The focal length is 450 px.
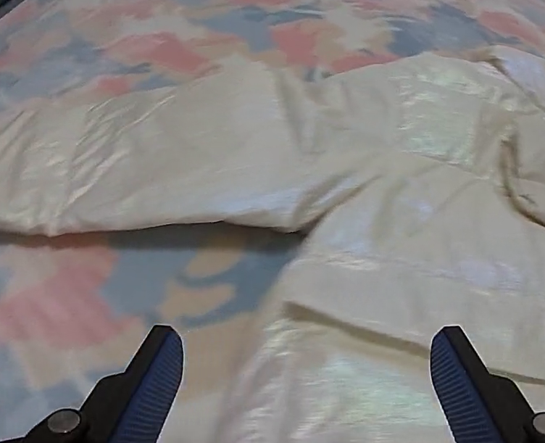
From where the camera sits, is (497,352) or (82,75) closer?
(497,352)

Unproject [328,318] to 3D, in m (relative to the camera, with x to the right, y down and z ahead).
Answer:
(0.032, 0.055, 0.249)

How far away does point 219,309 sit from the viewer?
28.8cm

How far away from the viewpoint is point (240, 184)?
30.7 centimetres

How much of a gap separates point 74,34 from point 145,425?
1.996 feet

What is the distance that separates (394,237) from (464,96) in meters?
0.207

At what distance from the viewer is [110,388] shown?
0.279 feet

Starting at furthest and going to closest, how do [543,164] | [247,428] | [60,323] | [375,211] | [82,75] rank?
[82,75] → [543,164] → [375,211] → [60,323] → [247,428]

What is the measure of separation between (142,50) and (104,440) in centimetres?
53.9

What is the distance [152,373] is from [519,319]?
0.810ft

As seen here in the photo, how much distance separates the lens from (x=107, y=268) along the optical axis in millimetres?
303

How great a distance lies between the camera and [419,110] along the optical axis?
38.8 centimetres

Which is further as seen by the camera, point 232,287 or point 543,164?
point 543,164

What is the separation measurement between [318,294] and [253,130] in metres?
0.147

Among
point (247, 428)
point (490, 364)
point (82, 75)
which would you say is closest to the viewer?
point (247, 428)

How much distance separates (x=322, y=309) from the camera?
0.245 meters

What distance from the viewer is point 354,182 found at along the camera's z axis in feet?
1.039

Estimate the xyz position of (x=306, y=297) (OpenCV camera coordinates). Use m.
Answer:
(0.019, 0.043, 0.249)

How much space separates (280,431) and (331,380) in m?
0.041

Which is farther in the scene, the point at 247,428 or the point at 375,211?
the point at 375,211

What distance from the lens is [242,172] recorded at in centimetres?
31.3

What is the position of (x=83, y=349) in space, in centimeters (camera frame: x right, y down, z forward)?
(-12.1, 8.1, 25.8)

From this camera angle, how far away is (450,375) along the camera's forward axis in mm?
93
